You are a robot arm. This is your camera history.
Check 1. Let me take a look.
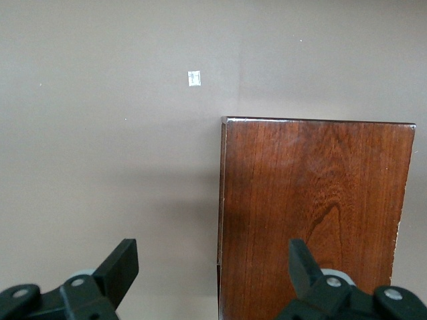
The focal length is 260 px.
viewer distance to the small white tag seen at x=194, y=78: 53.7 centimetres.
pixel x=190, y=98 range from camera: 54.4 centimetres.
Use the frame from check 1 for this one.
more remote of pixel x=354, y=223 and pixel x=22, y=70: Pixel x=22, y=70.
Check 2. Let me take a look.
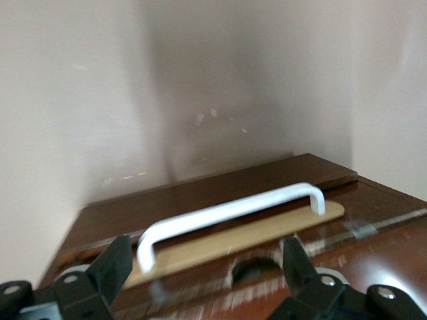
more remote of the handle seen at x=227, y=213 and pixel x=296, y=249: The handle seen at x=227, y=213.
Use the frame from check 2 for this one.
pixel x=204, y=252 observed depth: 20.7 centimetres.
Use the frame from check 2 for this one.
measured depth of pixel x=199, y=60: 32.3 centimetres.
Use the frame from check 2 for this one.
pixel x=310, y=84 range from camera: 36.7 centimetres.
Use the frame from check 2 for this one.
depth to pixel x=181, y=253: 21.0 centimetres.
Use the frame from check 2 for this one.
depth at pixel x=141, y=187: 34.6 centimetres.
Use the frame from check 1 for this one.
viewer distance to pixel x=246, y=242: 36.8 centimetres.
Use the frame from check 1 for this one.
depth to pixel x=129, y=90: 54.0 centimetres.
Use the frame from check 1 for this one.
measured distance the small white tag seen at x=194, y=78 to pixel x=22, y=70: 35.1 centimetres.
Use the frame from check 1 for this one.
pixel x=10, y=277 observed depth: 60.7 centimetres.
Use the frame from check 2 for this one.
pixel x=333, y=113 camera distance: 38.8 centimetres.
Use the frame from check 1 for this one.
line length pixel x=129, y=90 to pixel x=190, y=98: 12.7 centimetres.
